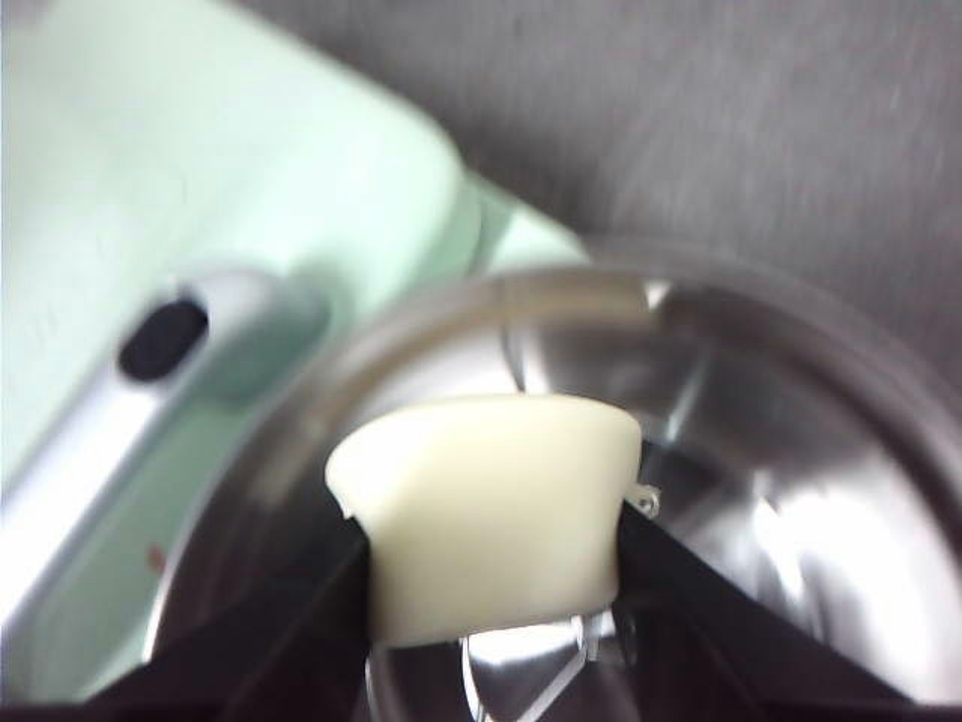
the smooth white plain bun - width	1.8 in.
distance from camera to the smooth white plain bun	4.0 in.
